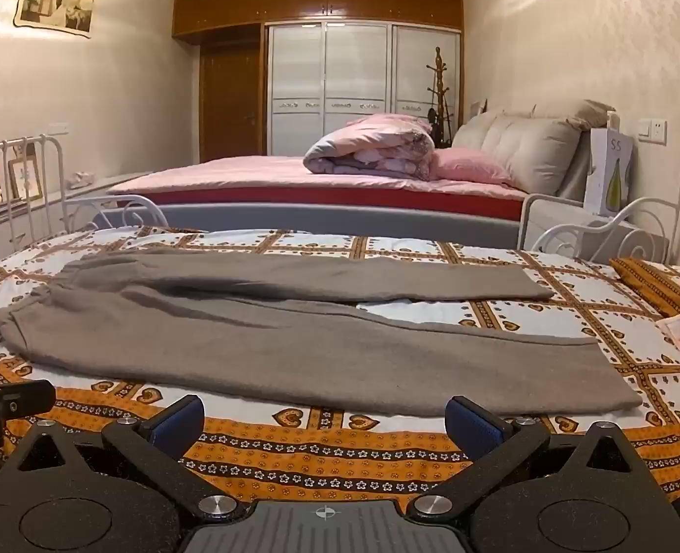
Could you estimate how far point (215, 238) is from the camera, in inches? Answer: Roughly 32.7 in.
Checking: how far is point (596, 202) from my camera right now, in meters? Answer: Roughly 1.141 m.
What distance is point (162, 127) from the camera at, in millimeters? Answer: Roughly 3695 mm.
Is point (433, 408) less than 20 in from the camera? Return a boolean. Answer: True
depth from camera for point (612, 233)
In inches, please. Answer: Roughly 33.6 in.
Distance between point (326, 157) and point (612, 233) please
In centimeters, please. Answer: Roughly 117.1 cm.
